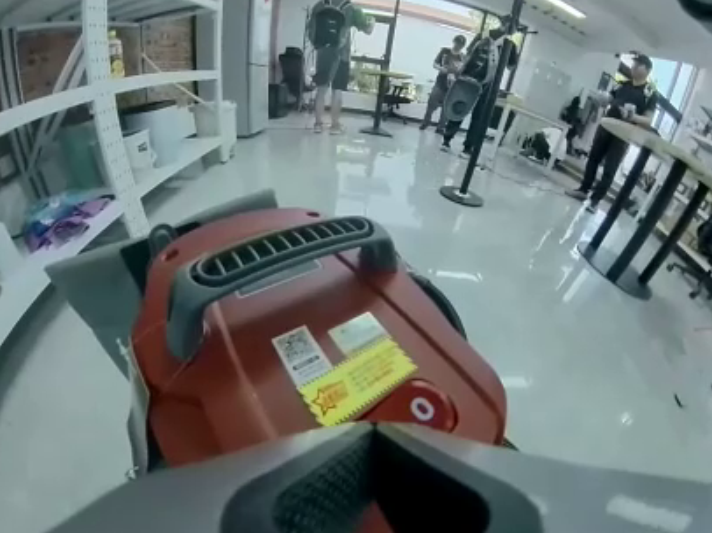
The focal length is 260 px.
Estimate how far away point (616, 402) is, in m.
0.608
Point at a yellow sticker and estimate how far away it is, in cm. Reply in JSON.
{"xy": [374, 370], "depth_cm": 13.5}
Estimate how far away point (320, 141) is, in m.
2.164
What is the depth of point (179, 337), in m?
0.125
